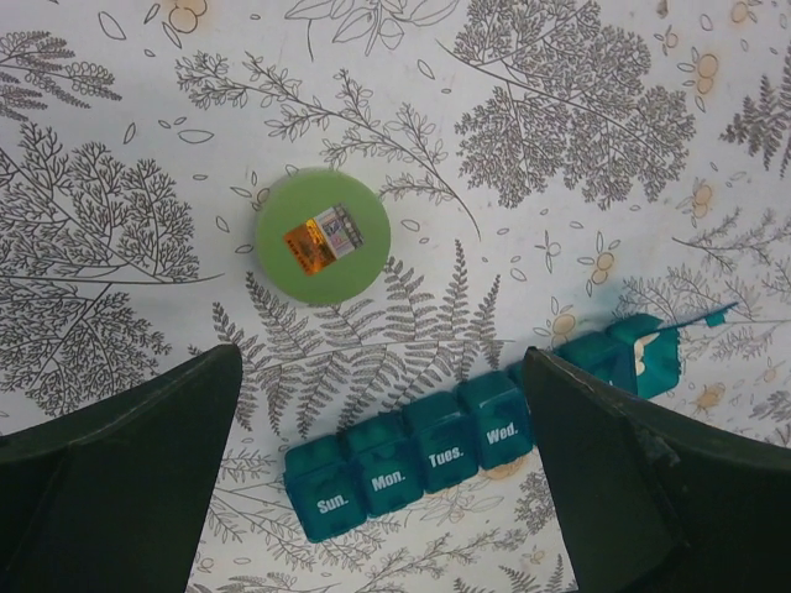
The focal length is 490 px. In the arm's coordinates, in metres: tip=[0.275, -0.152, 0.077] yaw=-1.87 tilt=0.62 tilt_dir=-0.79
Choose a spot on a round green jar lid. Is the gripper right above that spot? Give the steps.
Round green jar lid: pixel (317, 204)
Going straight down, the gripper lands at: (337, 298)
Error right in the image: about -0.011 m
Error up in the image: about 0.042 m
Image right, in the arm's axes = (cos(yaw), sin(yaw)) = (cos(-1.87), sin(-1.87)) = (-0.295, -0.956)
Image up, in the arm's axes = (-sin(yaw), cos(yaw)) = (0.956, -0.295)
Move = error right * image right + error up * image up = -0.011 * (-0.295, -0.956) + 0.042 * (0.956, -0.295) = (0.043, -0.002) m
Target = tip + move = (0.275, -0.152) + (0.043, -0.002) = (0.318, -0.154) m
Length of the move = sqrt(0.043^2 + (-0.002)^2) = 0.043 m
Lined up (within 0.02 m)? 0.043 >= 0.02, so no
